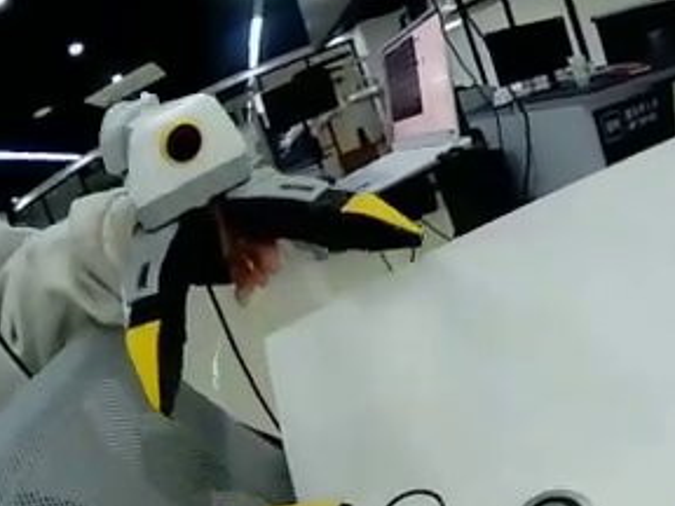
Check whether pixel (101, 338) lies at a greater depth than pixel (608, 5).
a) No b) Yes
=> a)
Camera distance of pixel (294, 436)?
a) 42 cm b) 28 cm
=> a)
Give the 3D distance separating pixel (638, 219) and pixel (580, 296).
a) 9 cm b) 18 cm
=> b)
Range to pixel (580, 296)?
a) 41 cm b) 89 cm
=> a)
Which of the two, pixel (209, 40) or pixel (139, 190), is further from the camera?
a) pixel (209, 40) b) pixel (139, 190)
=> a)
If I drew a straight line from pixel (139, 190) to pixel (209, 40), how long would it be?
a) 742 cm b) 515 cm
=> b)
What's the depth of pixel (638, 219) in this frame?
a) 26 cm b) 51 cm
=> b)
